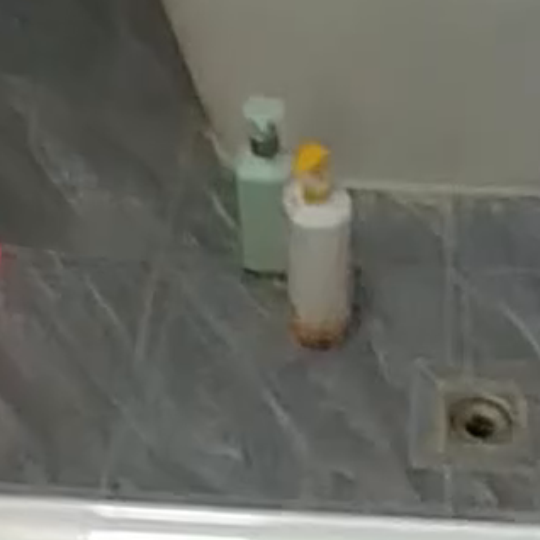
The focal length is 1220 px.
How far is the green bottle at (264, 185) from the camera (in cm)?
152.8
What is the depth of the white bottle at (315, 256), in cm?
146.3
